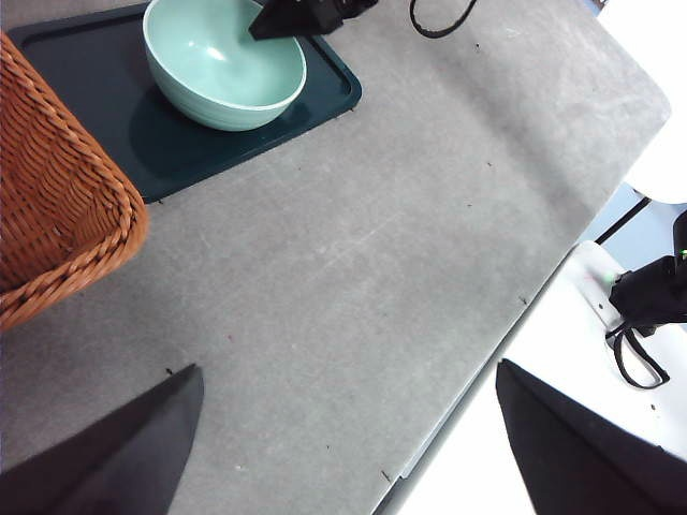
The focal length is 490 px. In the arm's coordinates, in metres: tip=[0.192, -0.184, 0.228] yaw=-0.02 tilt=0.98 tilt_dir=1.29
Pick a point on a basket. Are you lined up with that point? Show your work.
Basket: at (72, 211)
Where the gripper would land, going straight down: (222, 489)
Error right in the picture: about -0.116 m
Error up in the picture: about 0.141 m
Picture right, in the arm's axes = (cos(yaw), sin(yaw)) = (cos(-0.02), sin(-0.02)) = (1.000, -0.020)
Picture up, in the arm's axes = (-sin(yaw), cos(yaw)) = (0.020, 1.000)
Move = error right * picture right + error up * picture up = -0.116 * (1.000, -0.020) + 0.141 * (0.020, 1.000) = (-0.113, 0.143) m
Goal = tip + move = (0.192, -0.184) + (-0.113, 0.143) = (0.079, -0.041) m
Distance to move = sqrt((-0.113)^2 + 0.143^2) = 0.182 m
Lined up (within 0.02 m)? 0.182 >= 0.02, so no
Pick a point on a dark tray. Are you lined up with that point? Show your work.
Dark tray: at (89, 56)
Where the gripper would land, going straight down: (222, 489)
Error right in the picture: about -0.147 m
Error up in the picture: about 0.293 m
Picture right, in the arm's axes = (cos(yaw), sin(yaw)) = (cos(-0.02), sin(-0.02)) = (1.000, -0.020)
Picture up, in the arm's axes = (-sin(yaw), cos(yaw)) = (0.020, 1.000)
Move = error right * picture right + error up * picture up = -0.147 * (1.000, -0.020) + 0.293 * (0.020, 1.000) = (-0.141, 0.296) m
Goal = tip + move = (0.192, -0.184) + (-0.141, 0.296) = (0.051, 0.112) m
Distance to move = sqrt((-0.141)^2 + 0.296^2) = 0.328 m
Lined up (within 0.02 m)? 0.328 >= 0.02, so no
